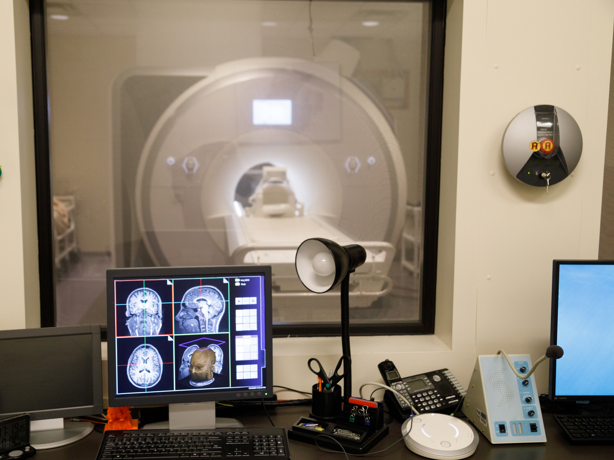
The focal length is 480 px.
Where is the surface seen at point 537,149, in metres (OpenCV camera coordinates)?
(0.78, -0.27, 1.63)

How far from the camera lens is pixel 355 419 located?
4.81ft

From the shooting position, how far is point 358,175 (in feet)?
6.03

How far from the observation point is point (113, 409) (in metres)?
1.47

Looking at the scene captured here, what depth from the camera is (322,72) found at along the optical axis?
5.87 ft

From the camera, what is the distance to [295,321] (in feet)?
6.10

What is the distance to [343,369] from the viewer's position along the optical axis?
1565mm

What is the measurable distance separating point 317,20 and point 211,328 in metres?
1.17

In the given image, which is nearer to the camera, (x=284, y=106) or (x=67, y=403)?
(x=67, y=403)

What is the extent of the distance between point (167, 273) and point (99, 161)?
0.60m

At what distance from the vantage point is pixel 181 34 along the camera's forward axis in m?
1.74

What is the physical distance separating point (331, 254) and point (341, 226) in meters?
0.43

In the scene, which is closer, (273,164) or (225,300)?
(225,300)

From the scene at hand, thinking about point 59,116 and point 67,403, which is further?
point 59,116

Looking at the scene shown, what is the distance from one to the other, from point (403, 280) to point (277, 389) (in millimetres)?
635

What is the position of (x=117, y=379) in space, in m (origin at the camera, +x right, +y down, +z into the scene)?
(-0.56, 0.44, 1.41)

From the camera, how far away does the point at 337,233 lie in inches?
72.9

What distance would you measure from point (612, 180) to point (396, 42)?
100 cm

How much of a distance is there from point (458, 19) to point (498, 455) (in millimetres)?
1415

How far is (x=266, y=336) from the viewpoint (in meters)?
1.47

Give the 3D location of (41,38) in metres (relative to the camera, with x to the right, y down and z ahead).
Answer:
(-0.93, -0.67, 1.67)
